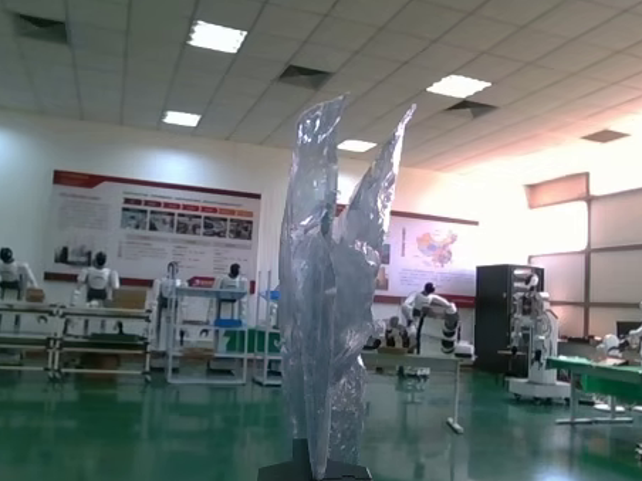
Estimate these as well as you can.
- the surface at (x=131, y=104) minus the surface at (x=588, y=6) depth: 2.29 m
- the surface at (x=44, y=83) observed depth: 6.74 m
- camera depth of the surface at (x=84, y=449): 3.64 m
